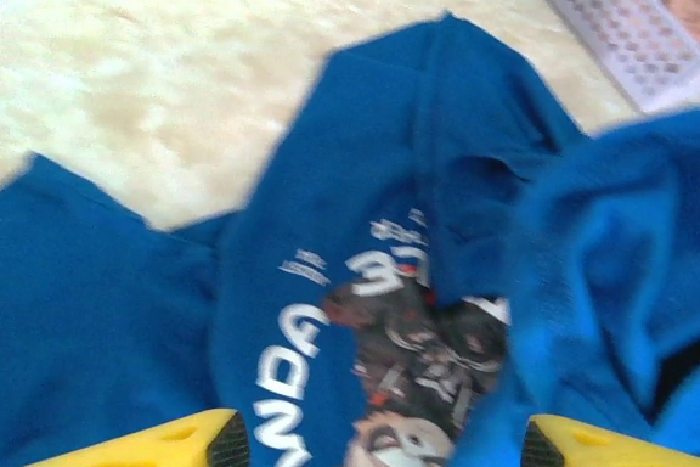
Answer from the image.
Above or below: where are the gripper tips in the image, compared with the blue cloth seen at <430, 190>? below
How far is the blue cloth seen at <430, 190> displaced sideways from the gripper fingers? 34 mm to the right
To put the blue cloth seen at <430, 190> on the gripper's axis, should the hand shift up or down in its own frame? down
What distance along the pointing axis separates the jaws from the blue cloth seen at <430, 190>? 274 mm
